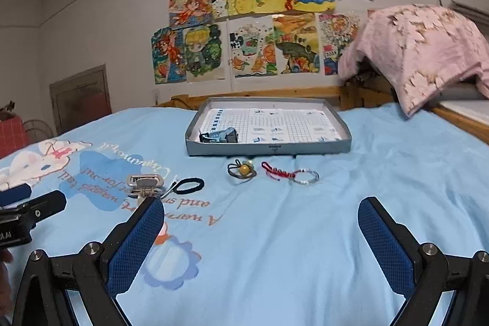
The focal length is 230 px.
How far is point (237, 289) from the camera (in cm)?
16.1
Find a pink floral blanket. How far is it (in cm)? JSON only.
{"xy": [425, 48], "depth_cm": 49.1}
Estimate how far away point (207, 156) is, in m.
0.474
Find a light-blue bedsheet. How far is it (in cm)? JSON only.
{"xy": [262, 272], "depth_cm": 18.2}
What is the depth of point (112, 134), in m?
0.499
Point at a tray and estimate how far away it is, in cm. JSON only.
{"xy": [270, 126], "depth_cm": 57.9}
